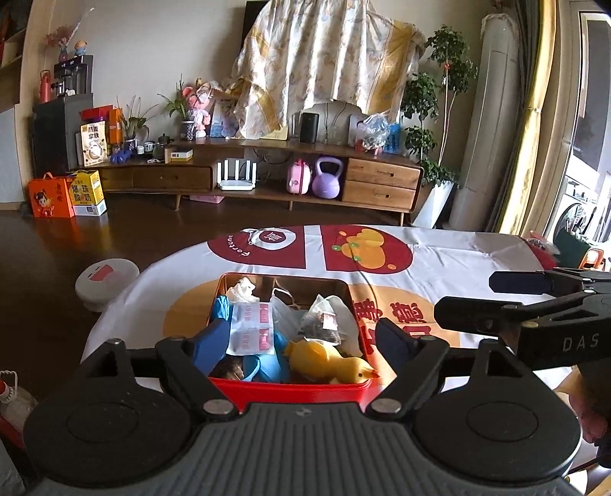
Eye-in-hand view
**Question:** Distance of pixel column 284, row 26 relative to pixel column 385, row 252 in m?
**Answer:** 1.71 m

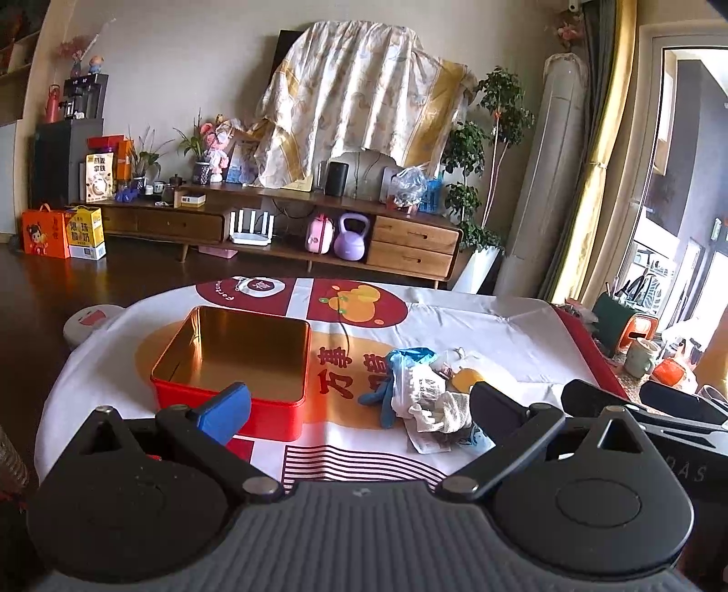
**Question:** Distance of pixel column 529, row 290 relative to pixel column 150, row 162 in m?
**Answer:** 2.67 m

